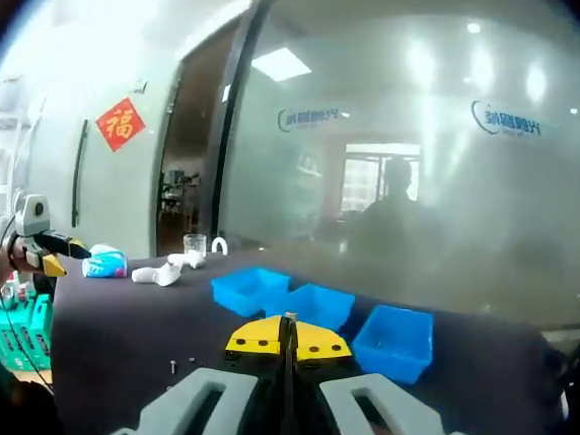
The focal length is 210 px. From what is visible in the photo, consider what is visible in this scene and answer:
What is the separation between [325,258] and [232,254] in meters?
0.408

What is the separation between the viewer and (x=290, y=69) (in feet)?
2.305

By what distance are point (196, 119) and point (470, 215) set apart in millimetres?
1722

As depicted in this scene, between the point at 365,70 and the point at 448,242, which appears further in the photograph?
the point at 365,70

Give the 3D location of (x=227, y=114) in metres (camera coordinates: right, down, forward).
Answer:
(-0.284, -0.468, 0.865)

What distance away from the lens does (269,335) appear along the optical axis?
0.267 feet

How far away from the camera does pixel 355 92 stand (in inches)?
22.15

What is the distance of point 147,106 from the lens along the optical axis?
1271 mm

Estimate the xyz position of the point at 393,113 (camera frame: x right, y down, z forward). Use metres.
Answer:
(0.291, -0.295, 0.502)

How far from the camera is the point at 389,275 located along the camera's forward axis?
527 millimetres

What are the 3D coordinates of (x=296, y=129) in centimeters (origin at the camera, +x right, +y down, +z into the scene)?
(2.2, -30.2, 69.2)

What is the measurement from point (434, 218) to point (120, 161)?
187.1 cm

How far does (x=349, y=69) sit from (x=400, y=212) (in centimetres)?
48.8

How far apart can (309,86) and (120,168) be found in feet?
4.857

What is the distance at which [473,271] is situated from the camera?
0.387m

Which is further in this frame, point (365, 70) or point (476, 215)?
point (365, 70)

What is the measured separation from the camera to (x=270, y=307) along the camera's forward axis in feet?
1.158

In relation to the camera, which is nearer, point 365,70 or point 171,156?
point 365,70

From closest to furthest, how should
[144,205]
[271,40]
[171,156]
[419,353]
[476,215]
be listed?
1. [419,353]
2. [476,215]
3. [271,40]
4. [144,205]
5. [171,156]

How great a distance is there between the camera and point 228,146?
2.941 ft

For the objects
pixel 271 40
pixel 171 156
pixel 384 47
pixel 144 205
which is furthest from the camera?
pixel 171 156

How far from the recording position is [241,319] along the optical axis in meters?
0.381

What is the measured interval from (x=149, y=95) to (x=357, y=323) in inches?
77.26
